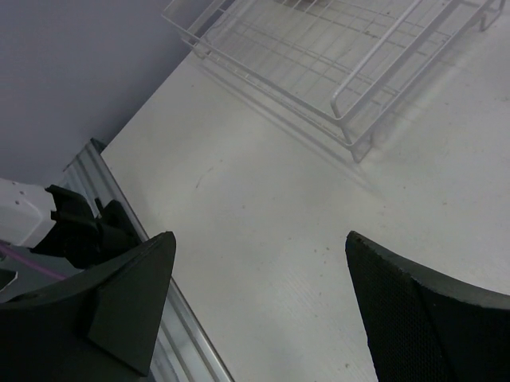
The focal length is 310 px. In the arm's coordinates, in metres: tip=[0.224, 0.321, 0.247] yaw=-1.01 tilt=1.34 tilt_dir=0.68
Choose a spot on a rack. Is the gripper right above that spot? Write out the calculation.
Rack: at (337, 61)
Going straight down, the gripper lands at: (355, 292)
Error right in the picture ≈ 0.017 m (as if seen from straight overhead; perspective puts the point's pixel left of the landing spot)
Error up in the picture ≈ 0.325 m
Picture right, in the arm's axes = (cos(yaw), sin(yaw)) = (cos(-1.01), sin(-1.01)) = (0.532, -0.847)
Picture up, in the arm's axes = (-sin(yaw), cos(yaw)) = (0.847, 0.532)
Move = error right × picture right + error up × picture up = 0.017 × (0.532, -0.847) + 0.325 × (0.847, 0.532) = (0.284, 0.159) m
Target = tip + move = (0.224, 0.321) + (0.284, 0.159) = (0.508, 0.480) m
Distance to move = √(0.284² + 0.159²) = 0.325 m
Lined up (within 0.02 m)? 0.325 ≥ 0.02, so no
